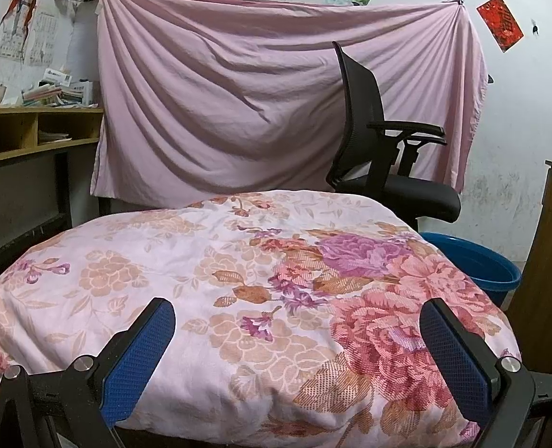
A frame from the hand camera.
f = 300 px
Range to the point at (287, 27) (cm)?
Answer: Approximately 108.4cm
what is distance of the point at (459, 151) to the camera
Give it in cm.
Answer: Approximately 120.2cm
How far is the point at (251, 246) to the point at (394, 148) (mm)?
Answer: Approximately 594mm
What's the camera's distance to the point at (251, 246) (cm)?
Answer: Approximately 35.1cm
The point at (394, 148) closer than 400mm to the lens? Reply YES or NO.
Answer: NO
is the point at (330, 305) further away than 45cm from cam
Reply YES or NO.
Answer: NO
